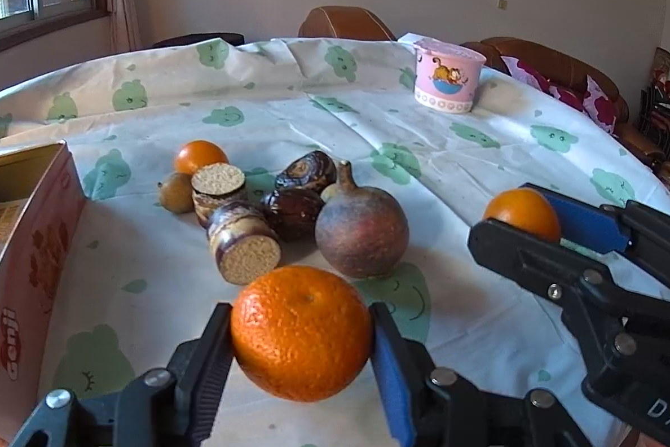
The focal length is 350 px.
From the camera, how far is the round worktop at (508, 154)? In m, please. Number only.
0.32
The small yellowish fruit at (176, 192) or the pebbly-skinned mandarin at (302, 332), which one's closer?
pebbly-skinned mandarin
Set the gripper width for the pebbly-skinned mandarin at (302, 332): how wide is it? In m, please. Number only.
0.04
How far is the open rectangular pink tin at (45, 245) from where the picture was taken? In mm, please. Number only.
151
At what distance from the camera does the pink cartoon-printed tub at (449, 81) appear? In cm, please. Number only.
39
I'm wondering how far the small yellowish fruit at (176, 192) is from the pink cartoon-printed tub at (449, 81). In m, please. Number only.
0.36
